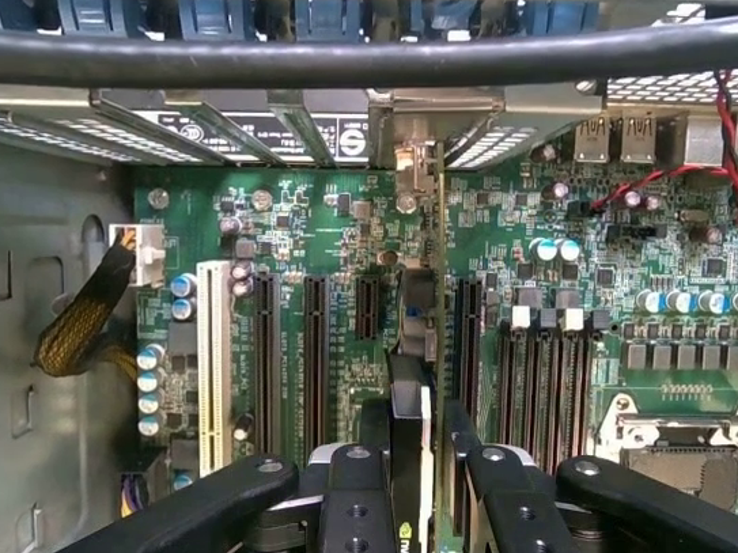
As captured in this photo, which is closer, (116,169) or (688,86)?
(688,86)

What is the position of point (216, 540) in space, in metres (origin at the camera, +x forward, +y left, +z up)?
(0.089, 0.025, -0.044)

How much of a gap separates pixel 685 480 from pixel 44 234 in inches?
10.45

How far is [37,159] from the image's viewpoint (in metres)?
0.166

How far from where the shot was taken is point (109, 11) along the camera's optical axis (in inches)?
3.55

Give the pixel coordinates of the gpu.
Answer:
[411,339]

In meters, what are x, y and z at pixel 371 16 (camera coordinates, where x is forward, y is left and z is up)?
(0.100, -0.001, 0.049)

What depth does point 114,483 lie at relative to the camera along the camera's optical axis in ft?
0.714

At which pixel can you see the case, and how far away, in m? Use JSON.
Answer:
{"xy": [21, 394], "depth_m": 0.162}

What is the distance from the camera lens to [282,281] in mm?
220

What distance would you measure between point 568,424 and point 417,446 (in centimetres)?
11.6

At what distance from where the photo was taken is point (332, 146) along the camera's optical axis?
0.216 meters

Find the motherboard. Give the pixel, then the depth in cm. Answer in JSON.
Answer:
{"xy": [305, 238], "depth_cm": 21.9}

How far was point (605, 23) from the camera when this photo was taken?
92mm

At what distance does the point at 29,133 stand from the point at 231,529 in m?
0.109

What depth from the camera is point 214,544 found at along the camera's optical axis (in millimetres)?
89

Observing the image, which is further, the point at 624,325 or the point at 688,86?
the point at 624,325

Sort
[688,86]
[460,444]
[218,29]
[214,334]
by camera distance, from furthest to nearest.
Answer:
1. [214,334]
2. [688,86]
3. [460,444]
4. [218,29]

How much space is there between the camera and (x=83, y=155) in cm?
17.8

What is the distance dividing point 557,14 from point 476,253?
0.135m
